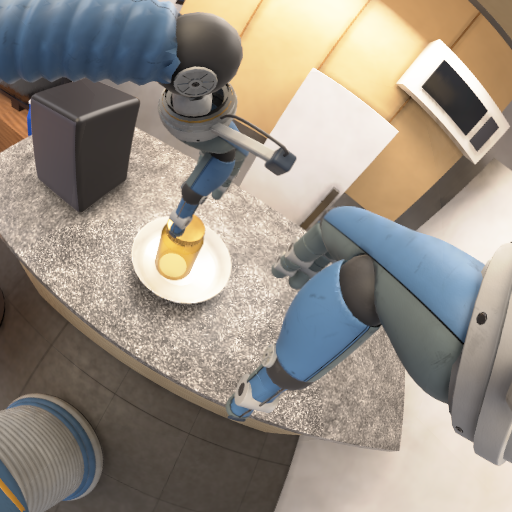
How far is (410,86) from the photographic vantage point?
789 millimetres

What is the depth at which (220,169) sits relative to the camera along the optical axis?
12.25 inches

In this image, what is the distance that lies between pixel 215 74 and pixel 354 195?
1511mm

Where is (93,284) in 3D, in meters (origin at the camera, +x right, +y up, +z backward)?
(-0.388, -0.068, -0.475)

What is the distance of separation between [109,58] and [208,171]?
21.4 cm

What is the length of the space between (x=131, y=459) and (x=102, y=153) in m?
1.44

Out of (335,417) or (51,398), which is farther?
(51,398)

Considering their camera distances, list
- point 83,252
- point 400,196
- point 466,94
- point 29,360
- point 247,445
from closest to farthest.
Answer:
point 83,252
point 466,94
point 29,360
point 247,445
point 400,196

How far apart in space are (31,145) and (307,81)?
1.21 metres

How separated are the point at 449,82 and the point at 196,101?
1328 mm

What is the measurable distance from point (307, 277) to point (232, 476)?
1.49 m

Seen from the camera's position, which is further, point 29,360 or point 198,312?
point 29,360

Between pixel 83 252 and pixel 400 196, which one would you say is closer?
pixel 83 252

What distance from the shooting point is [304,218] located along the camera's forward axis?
139.2cm

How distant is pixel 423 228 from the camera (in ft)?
4.71

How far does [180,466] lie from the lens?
92.6 centimetres

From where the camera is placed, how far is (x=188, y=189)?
1.067 ft

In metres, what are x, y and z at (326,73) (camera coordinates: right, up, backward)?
(0.393, 1.016, -1.015)

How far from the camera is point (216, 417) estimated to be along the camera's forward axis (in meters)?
1.21

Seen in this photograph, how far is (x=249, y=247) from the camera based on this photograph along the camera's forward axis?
0.78 metres

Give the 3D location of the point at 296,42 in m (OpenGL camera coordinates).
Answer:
(0.225, 1.184, -0.934)

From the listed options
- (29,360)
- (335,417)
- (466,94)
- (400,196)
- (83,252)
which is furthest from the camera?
(400,196)

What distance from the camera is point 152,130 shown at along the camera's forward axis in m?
1.97
